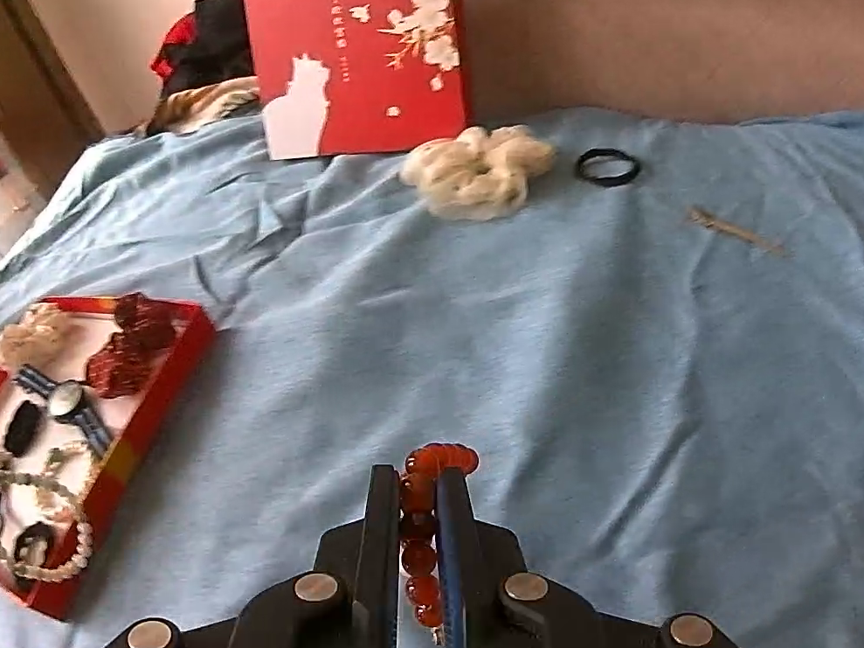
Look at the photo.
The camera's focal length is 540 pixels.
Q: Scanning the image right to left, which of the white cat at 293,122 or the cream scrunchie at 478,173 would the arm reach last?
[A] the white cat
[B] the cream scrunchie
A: A
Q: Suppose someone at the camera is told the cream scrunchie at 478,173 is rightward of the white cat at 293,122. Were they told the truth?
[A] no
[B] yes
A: B
